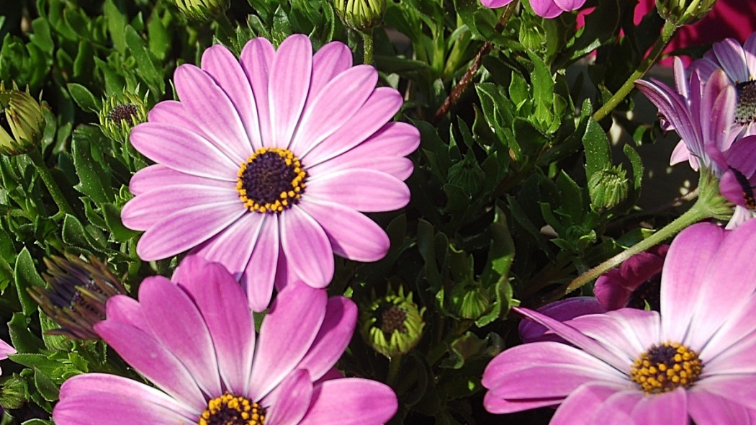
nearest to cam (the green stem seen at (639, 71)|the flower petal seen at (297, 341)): the flower petal
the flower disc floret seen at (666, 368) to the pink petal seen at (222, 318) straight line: 0.089 metres
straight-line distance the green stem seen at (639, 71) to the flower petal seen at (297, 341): 0.121 metres
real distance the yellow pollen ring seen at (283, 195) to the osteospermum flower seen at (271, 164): 0.011 metres
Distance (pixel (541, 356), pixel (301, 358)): 0.048 metres
